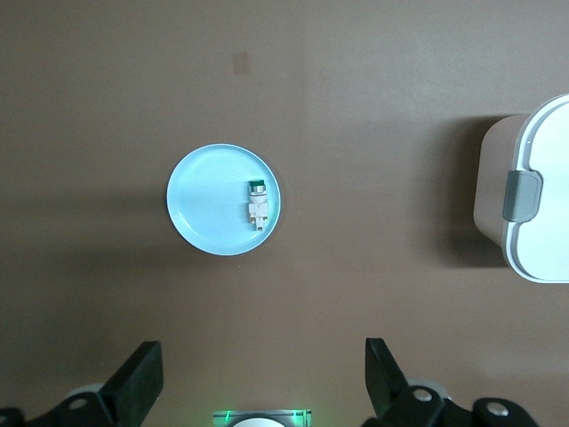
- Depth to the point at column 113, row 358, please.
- 25.6 inches.
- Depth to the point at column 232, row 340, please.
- 25.2 inches.
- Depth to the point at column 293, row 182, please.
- 22.4 inches.
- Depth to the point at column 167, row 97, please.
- 21.1 inches.
